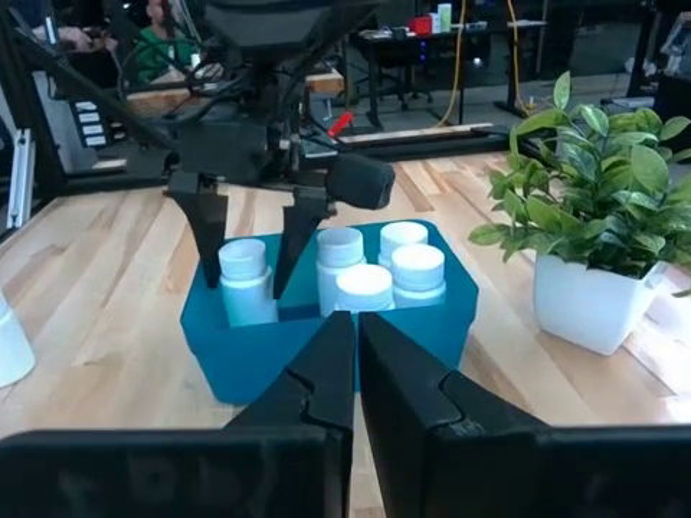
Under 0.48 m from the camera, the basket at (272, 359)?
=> yes
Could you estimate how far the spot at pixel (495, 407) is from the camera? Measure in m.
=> 0.064 m
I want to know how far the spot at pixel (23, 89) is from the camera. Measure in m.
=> 0.641 m
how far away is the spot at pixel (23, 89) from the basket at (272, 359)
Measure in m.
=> 0.621 m
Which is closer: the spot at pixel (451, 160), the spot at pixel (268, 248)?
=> the spot at pixel (268, 248)
